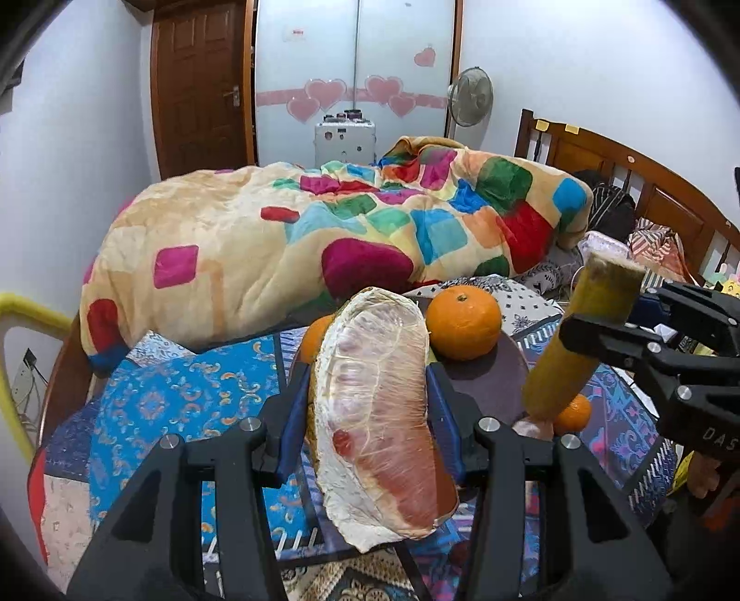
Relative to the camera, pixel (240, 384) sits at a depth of 21.8 centimetres.
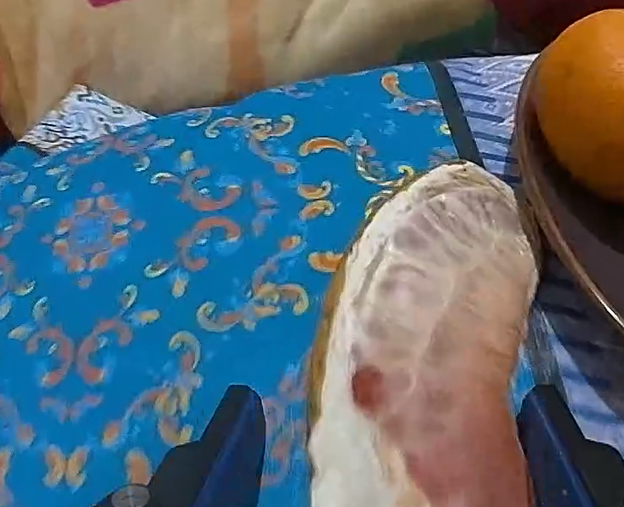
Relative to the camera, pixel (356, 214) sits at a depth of 15.7 centimetres.
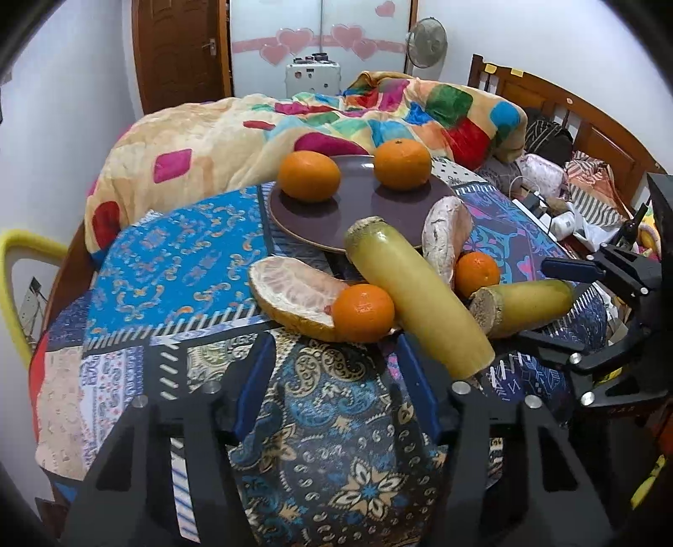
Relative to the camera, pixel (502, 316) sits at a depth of 13.2 centimetres.
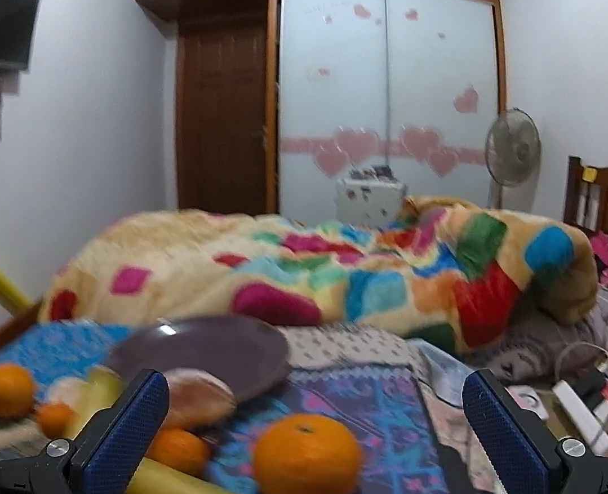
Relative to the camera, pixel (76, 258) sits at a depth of 76.4 centimetres.
